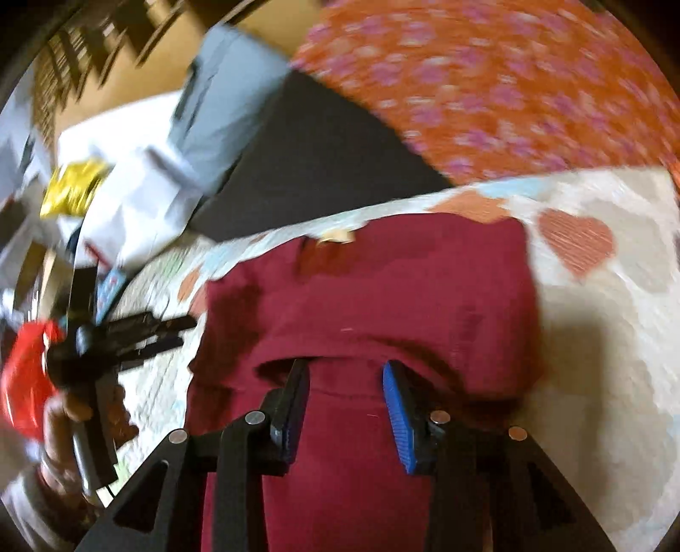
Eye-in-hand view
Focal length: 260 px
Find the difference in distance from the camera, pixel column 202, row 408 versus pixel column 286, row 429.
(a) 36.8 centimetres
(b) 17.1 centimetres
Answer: (b)
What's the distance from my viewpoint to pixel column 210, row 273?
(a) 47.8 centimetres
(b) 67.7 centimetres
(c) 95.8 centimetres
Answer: (a)
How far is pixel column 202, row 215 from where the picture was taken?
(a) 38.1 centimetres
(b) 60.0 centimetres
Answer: (b)
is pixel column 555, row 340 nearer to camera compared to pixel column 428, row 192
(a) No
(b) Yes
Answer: (b)
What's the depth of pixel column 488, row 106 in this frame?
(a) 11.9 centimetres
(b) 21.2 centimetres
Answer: (b)
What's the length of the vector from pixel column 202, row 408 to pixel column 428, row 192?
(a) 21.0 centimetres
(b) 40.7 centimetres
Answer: (b)
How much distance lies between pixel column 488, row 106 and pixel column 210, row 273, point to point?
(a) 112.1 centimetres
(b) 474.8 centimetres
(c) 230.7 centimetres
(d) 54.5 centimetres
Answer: (d)
